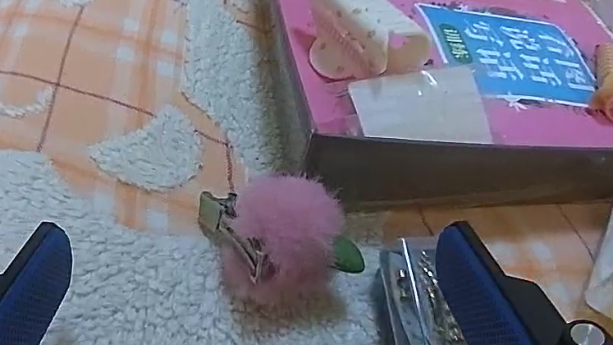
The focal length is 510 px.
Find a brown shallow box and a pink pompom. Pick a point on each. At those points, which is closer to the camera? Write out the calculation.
Brown shallow box: pixel (363, 169), depth ~ 16.3 cm
Pink pompom: pixel (290, 213), depth ~ 13.2 cm
Compare the depths: 13.2 < 16.3
Answer: pink pompom
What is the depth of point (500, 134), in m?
0.22
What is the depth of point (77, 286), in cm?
13.7
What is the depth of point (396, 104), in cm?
19.9
